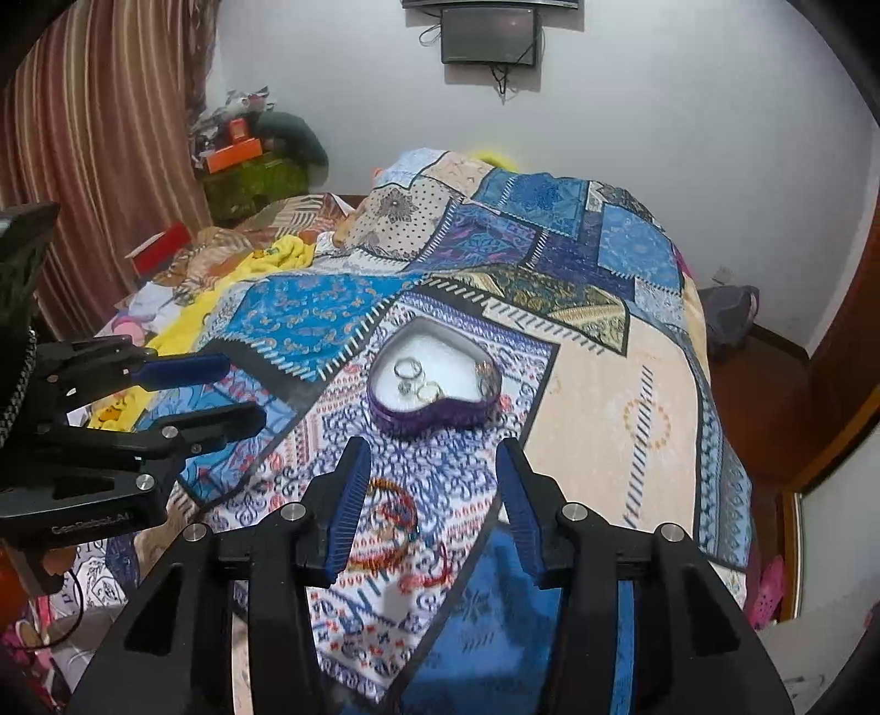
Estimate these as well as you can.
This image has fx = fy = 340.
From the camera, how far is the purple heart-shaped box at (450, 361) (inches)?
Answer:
Its depth is about 10.9 in.
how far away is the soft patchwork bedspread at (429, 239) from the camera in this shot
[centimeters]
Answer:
Looks like 64.4 cm.
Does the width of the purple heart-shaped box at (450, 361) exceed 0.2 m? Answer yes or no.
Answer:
No
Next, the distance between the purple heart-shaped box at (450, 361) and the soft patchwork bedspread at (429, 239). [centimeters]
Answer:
It comes to 44.1 cm.
